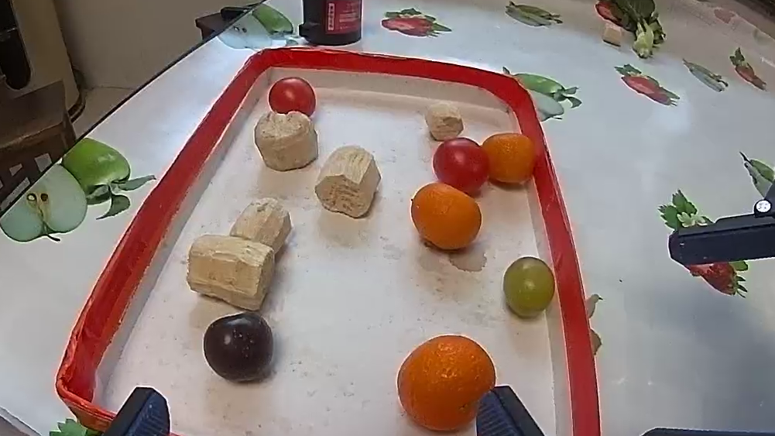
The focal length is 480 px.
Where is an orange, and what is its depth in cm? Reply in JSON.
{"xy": [447, 382], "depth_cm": 15.8}
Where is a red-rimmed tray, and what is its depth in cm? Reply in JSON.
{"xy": [160, 215], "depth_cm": 23.4}
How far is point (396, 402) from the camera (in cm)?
18.7
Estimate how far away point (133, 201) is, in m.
0.27
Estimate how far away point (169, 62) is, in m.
1.79
